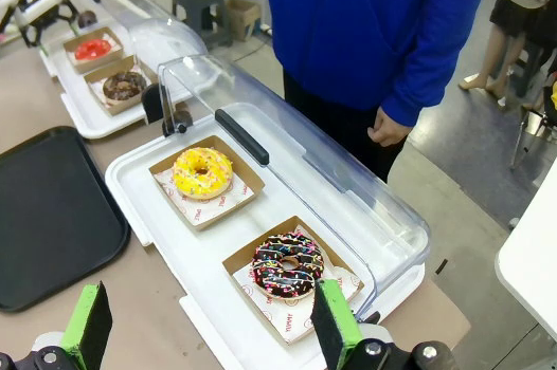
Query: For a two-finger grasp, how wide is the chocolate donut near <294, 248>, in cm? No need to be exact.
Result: 9 centimetres wide.
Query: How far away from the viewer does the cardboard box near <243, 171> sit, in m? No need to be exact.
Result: Estimated at 0.60 metres.
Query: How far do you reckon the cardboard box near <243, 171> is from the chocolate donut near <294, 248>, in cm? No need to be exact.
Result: Looks like 17 centimetres.
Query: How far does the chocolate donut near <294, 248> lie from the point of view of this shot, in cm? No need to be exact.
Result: Its depth is about 49 centimetres.
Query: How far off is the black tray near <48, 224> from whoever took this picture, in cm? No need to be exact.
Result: That's 58 centimetres.
